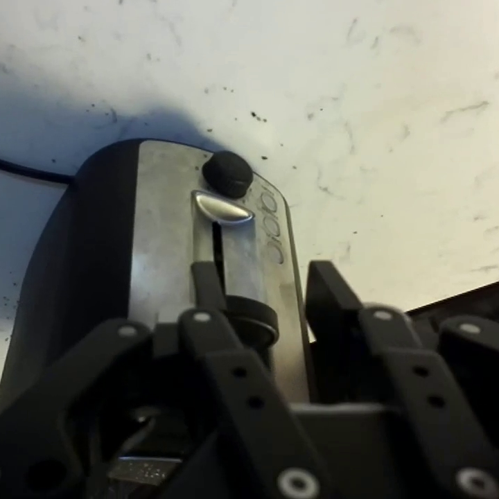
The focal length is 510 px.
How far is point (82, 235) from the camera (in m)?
0.270
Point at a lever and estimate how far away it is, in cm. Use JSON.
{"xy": [259, 314], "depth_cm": 22.0}
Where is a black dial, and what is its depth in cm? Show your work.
Pixel: (227, 174)
Edges: (205, 162), (250, 186)
Apparent span = √((250 - 205)² + (186 - 162)²) = 51 px
Actual span ≈ 2.8 cm
Depth = focal length × actual span / apparent span = 510 × 2.8 / 51 = 28.0 cm
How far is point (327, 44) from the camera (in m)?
0.274
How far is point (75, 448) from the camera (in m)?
0.094
